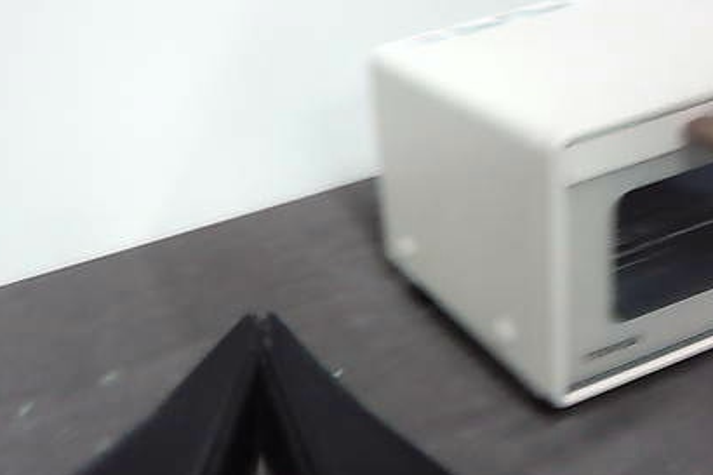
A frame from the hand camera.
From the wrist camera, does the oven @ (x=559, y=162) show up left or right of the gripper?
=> right
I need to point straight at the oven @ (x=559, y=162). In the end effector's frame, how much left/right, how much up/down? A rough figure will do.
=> 15 cm right, 6 cm down
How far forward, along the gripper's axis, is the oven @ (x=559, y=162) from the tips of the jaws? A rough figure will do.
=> 28 cm
